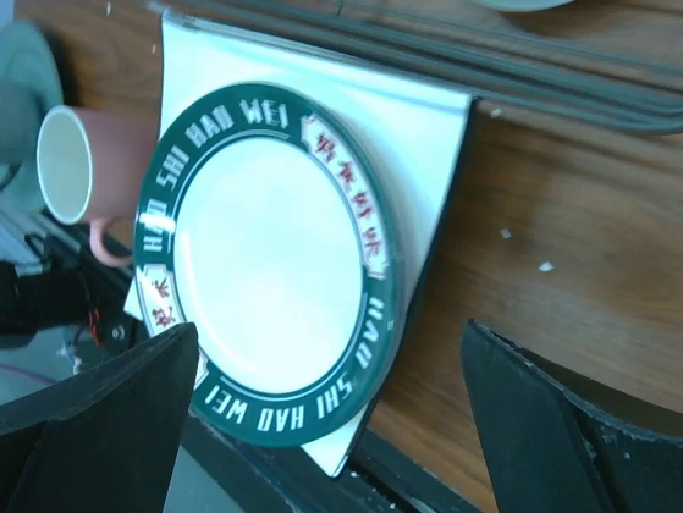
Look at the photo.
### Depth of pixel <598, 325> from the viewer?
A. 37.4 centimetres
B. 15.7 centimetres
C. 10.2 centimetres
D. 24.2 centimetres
D. 24.2 centimetres

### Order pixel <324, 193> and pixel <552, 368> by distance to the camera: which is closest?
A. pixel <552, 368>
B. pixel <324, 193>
A. pixel <552, 368>

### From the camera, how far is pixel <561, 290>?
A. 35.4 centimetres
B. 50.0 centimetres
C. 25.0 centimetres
C. 25.0 centimetres

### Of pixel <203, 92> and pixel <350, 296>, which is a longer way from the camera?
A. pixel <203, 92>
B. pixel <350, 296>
A. pixel <203, 92>

